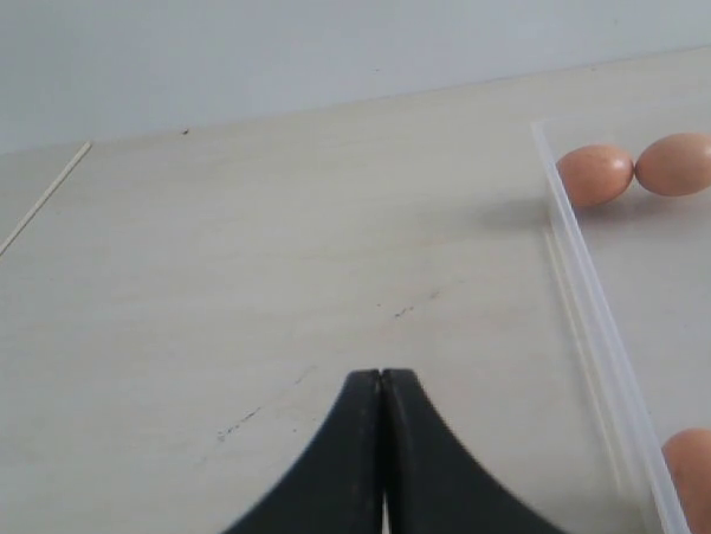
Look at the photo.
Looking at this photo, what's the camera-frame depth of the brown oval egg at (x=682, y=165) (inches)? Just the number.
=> 15.1
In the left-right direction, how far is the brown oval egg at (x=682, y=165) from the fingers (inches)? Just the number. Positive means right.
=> +7.8
